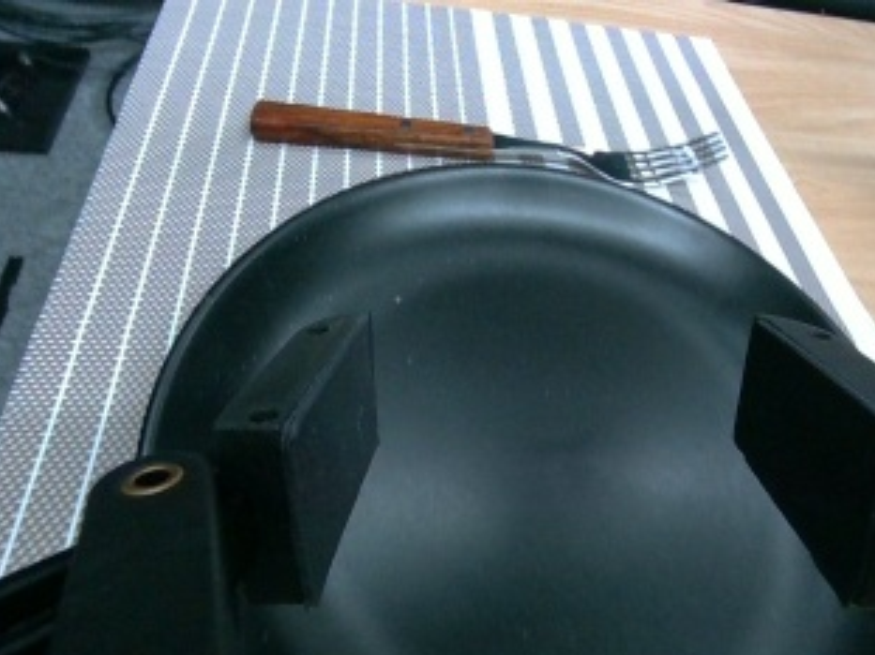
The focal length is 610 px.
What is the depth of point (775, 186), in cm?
29.6
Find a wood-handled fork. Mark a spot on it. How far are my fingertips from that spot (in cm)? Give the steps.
Where the fingertips would meet: at (555, 378), depth ≈ 11.4 cm
Wood-handled fork: at (285, 122), depth ≈ 24.3 cm
Forward = object depth - fingertip depth = 24.3 - 11.4 = 12.9 cm
Right of the fingertips ≈ -9.7 cm
Down from the fingertips ≈ -9.4 cm
Distance = sqrt(forward^2 + right^2 + down^2) = sqrt(12.9^2 + (-9.7)^2 + (-9.4)^2) = 18.7 cm
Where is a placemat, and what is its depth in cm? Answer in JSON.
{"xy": [555, 80], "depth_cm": 31.4}
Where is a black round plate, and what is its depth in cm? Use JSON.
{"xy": [572, 541], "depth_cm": 16.7}
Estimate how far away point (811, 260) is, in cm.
26.8
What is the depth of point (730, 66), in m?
0.360
